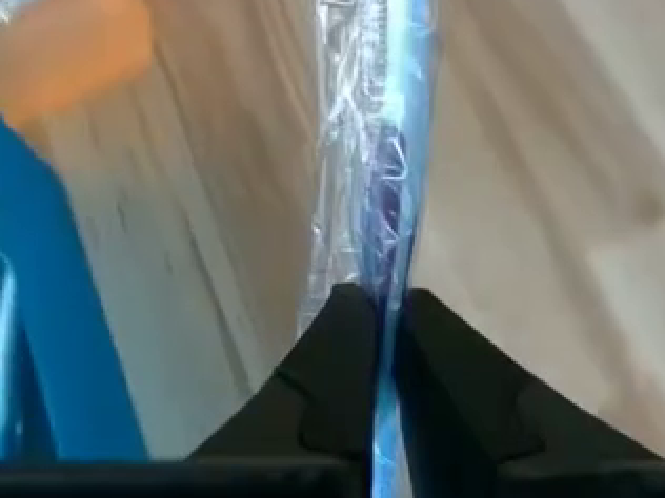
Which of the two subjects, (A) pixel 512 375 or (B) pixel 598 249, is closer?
(A) pixel 512 375

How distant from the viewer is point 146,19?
0.949 ft

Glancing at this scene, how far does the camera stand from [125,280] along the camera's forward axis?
0.279 meters

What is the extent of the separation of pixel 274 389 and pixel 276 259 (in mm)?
198

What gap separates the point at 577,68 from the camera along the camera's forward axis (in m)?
0.265

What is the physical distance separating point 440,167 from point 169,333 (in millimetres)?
125

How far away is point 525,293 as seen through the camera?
250 mm

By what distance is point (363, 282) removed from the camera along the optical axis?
0.103m

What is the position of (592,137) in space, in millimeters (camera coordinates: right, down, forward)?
(99, -43, 258)

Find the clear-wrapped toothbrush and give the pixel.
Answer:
[377, 255]

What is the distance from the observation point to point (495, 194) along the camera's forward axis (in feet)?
0.853

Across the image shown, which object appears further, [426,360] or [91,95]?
[91,95]

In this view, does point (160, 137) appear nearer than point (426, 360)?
No

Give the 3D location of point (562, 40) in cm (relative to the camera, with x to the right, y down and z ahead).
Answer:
(9.3, -8.4, 26.9)

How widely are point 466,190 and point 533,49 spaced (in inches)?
2.57

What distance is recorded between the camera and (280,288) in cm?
26.7

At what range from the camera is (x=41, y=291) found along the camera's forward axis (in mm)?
229
